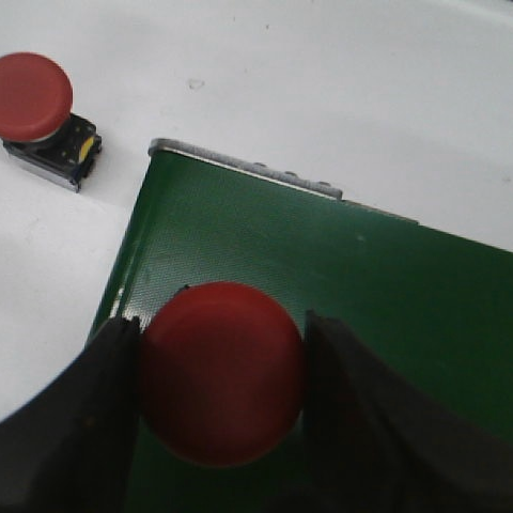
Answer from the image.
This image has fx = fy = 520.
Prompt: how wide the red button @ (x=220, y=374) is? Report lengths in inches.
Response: 1.5

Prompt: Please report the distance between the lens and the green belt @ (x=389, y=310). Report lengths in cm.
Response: 20.3

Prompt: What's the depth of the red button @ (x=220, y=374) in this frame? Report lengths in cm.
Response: 11.5

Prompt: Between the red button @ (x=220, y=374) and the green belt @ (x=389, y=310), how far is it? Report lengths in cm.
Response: 11.0

